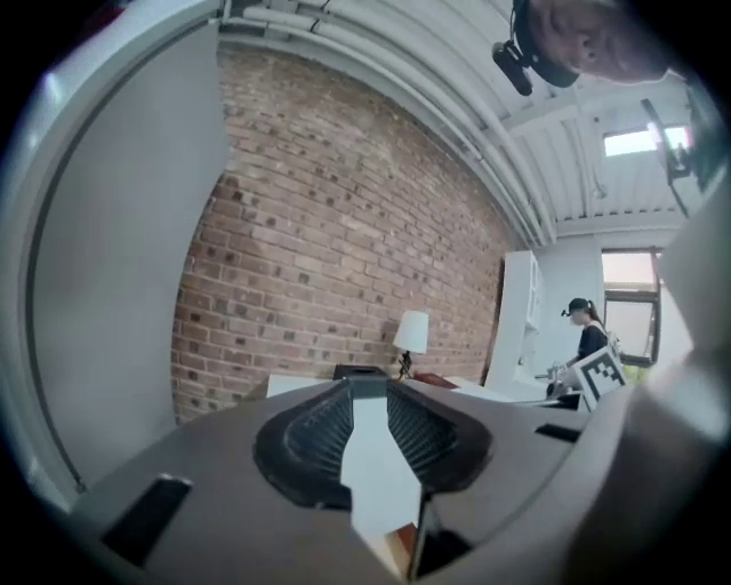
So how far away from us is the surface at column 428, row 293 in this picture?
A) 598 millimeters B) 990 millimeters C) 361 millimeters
B) 990 millimeters
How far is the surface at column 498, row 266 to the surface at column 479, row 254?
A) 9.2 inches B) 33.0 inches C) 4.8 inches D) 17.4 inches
D) 17.4 inches
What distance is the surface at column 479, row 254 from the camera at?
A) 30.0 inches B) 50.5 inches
B) 50.5 inches
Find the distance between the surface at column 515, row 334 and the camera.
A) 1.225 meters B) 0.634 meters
A) 1.225 meters
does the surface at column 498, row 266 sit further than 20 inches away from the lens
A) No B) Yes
B) Yes
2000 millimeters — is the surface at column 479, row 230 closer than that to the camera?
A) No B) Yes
B) Yes
